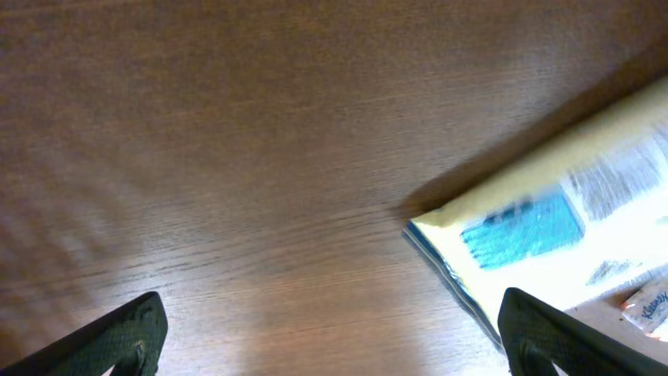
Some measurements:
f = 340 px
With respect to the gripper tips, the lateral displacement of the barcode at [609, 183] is 15 centimetres right.
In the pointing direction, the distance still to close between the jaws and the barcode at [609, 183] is 9 centimetres.
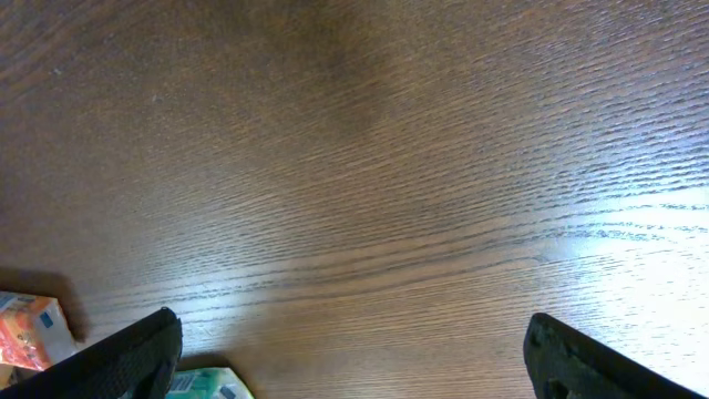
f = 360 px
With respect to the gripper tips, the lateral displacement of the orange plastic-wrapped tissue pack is 23 centimetres left.
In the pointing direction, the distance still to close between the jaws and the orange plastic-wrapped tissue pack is 12 centimetres.
